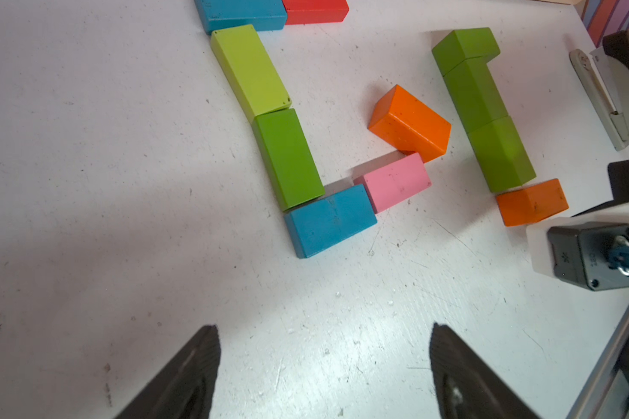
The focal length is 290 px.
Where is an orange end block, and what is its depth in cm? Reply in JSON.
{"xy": [531, 203], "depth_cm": 25.7}
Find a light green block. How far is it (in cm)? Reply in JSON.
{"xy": [250, 73], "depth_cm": 19.3}
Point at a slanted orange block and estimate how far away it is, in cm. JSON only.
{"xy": [411, 122], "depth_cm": 22.3}
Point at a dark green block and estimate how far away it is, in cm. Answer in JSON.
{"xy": [288, 158], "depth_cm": 18.9}
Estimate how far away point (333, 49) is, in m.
0.247
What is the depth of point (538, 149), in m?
0.338
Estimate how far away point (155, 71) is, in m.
0.182
